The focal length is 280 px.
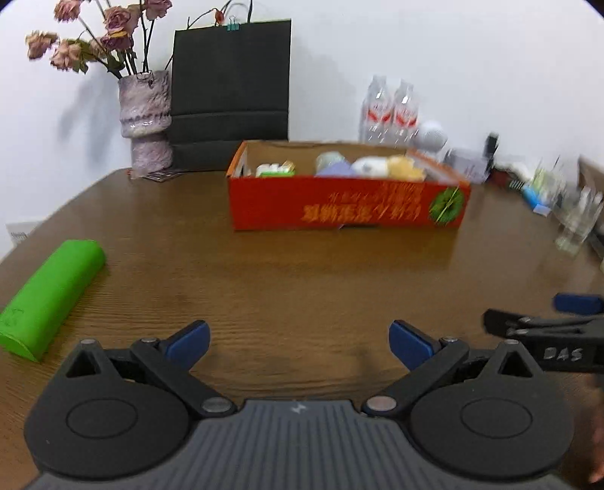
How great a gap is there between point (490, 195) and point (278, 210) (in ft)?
1.671

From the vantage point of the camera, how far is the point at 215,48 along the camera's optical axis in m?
0.426

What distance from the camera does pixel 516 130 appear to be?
60.2cm

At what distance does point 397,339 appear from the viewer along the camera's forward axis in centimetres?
12.8

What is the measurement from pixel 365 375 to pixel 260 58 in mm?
544

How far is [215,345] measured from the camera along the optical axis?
19.4 cm

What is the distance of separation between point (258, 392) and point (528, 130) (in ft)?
3.164

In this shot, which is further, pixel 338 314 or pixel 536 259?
pixel 536 259

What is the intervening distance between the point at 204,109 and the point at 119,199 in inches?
9.49

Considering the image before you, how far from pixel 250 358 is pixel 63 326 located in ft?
0.602

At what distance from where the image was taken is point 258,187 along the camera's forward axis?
0.301m

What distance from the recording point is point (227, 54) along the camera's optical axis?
434 millimetres

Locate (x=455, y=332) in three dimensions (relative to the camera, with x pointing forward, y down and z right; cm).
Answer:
(20.8, 6.6, 13.0)

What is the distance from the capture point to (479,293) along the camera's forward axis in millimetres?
249

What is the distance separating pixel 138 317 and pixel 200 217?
7.48 inches

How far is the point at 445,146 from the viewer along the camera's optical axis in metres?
0.648

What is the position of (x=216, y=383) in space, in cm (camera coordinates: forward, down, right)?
(16.6, 8.5, -5.7)

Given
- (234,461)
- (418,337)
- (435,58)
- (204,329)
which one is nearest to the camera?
(234,461)

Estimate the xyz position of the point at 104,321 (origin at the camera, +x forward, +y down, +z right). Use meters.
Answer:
(0.199, 0.059, -0.173)

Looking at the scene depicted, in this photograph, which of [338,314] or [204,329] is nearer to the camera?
[204,329]

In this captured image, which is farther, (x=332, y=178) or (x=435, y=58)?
(x=435, y=58)

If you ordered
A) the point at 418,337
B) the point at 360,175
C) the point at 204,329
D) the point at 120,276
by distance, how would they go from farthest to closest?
the point at 360,175 → the point at 120,276 → the point at 204,329 → the point at 418,337

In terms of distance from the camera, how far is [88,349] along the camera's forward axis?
72 millimetres
